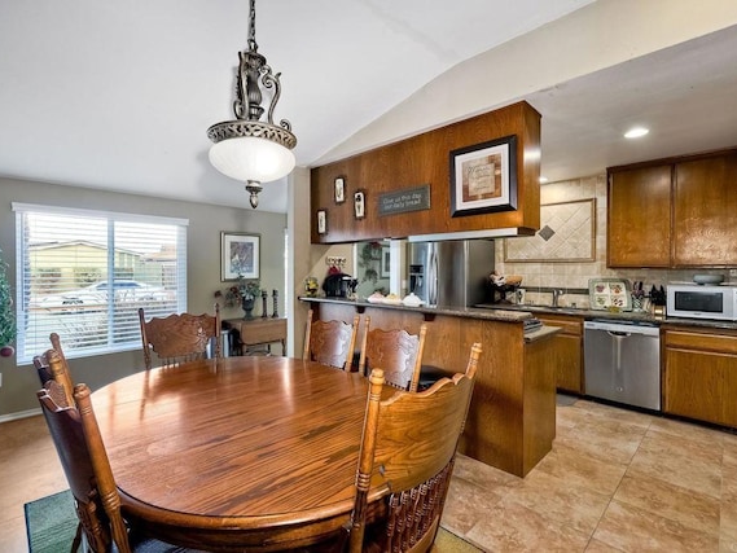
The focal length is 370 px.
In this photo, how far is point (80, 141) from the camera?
2830 mm

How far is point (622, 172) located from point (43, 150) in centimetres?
519

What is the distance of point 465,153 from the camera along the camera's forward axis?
104 inches

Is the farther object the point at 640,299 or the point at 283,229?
the point at 283,229

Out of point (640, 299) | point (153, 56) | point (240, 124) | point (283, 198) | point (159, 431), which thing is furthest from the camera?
point (283, 198)

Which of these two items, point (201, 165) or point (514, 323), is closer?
point (514, 323)

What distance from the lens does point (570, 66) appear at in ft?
6.79

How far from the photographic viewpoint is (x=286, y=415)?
1.43 m

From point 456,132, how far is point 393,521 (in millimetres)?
2506

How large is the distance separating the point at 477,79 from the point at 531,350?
5.93 feet

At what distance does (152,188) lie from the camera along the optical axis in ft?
12.5

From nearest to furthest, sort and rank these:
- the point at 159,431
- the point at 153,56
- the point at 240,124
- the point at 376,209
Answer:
1. the point at 159,431
2. the point at 240,124
3. the point at 153,56
4. the point at 376,209

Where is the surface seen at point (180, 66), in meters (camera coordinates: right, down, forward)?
(-1.15, -1.28, 2.26)

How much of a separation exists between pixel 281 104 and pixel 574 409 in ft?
12.2

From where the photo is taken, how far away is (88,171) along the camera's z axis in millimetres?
3274

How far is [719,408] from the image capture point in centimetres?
310

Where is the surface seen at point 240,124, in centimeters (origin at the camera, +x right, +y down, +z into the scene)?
(-56, -66, 161)

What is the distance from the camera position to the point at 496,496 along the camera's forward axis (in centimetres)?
220

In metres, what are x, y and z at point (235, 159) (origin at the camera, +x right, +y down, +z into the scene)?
(-0.61, -0.53, 1.69)

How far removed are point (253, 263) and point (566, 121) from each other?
12.2 ft

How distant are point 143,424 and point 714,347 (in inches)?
160

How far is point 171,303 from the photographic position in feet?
13.8
